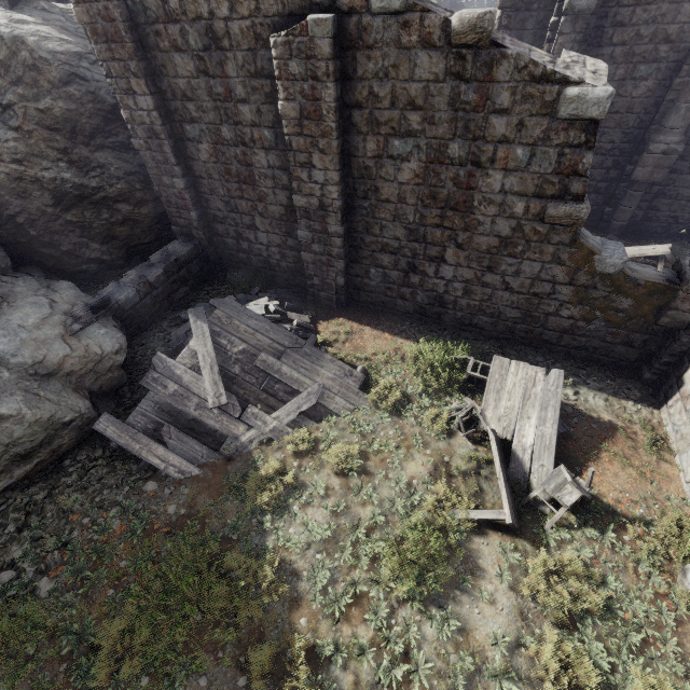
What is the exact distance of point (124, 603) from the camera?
5.43 m

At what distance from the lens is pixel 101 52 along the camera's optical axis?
8.23 metres

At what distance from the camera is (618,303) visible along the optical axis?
26.0 ft

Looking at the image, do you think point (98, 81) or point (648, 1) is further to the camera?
point (648, 1)

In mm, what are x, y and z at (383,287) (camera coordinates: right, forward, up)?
(1135, 10234, 1711)

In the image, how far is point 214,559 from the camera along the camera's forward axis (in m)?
5.68

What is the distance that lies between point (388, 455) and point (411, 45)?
780 cm

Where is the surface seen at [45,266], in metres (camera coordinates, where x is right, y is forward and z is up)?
(-10.22, 11.78, 2.67)

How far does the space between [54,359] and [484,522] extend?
9643 mm

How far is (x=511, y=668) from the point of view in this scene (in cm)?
476

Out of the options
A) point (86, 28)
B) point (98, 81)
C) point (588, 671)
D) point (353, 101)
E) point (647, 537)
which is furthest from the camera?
point (98, 81)

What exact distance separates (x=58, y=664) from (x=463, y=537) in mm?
6356

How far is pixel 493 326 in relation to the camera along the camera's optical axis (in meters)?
9.68

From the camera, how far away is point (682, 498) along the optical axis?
6547 mm

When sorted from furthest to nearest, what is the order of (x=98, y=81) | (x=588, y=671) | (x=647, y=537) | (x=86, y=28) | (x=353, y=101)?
(x=98, y=81), (x=86, y=28), (x=353, y=101), (x=647, y=537), (x=588, y=671)

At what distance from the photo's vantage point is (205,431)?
7414 millimetres

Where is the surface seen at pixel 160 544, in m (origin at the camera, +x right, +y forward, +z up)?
(-3.23, 6.04, -3.50)

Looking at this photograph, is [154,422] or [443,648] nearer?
[443,648]

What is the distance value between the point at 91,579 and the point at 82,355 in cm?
478

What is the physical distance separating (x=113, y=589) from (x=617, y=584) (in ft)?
26.5

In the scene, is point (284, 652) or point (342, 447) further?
point (342, 447)

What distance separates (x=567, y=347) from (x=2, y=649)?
12.5 meters

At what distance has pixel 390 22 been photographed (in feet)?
20.0
